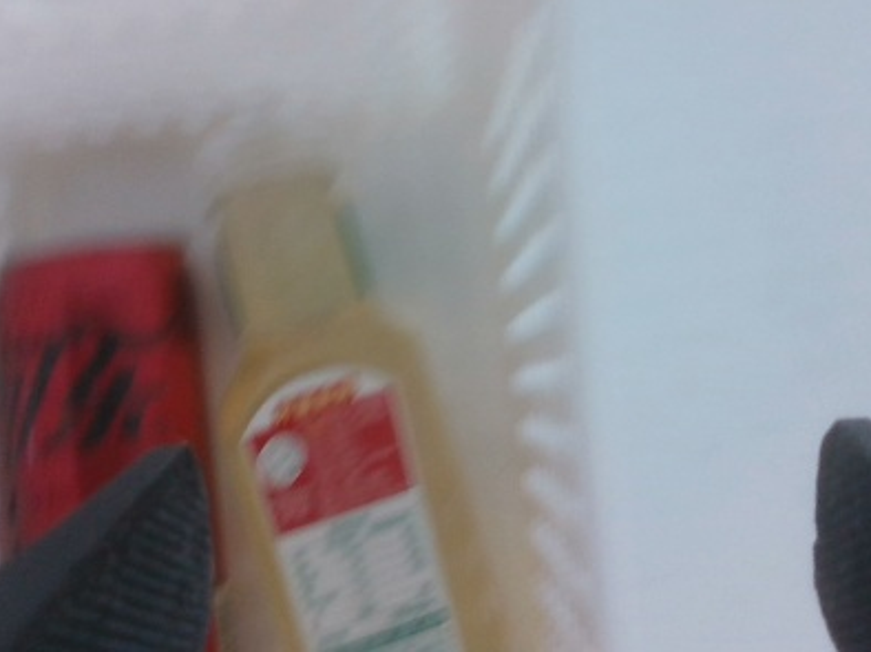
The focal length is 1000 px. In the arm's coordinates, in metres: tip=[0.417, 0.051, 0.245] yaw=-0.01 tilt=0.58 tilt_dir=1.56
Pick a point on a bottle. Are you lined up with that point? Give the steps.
Bottle: pixel (332, 434)
Where the gripper would land: (512, 471)
Error right in the image ≈ -0.047 m
Error up in the image ≈ 0.013 m
Image right, in the arm's axes = (cos(yaw), sin(yaw)) = (cos(-0.01), sin(-0.01)) = (1.000, -0.010)
Image up, in the arm's axes = (-sin(yaw), cos(yaw)) = (0.010, 1.000)
Move = error right * image right + error up * image up = -0.047 * (1.000, -0.010) + 0.013 * (0.010, 1.000) = (-0.047, 0.013) m
Goal = tip + move = (0.417, 0.051) + (-0.047, 0.013) = (0.370, 0.064) m
Distance to move = sqrt((-0.047)^2 + 0.013^2) = 0.049 m
Lined up (within 0.02 m)? 0.049 >= 0.02, so no
